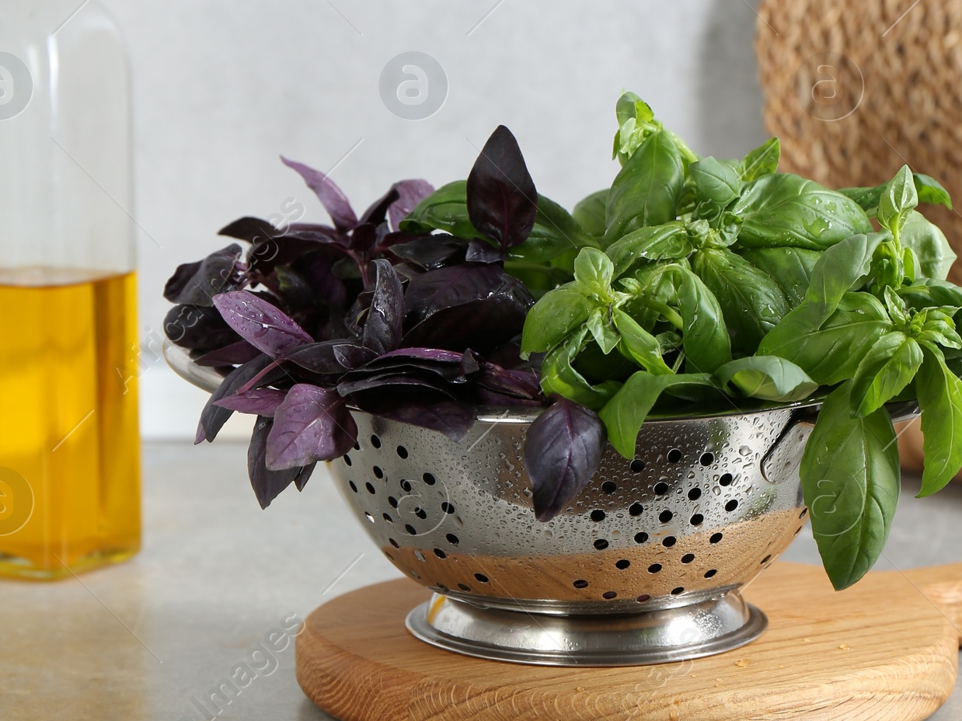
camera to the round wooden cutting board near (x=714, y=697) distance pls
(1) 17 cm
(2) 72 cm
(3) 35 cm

(2)

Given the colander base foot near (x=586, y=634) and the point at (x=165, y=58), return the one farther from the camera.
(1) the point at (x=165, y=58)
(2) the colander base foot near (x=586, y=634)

(1)

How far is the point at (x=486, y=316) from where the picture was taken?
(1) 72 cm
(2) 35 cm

(1)

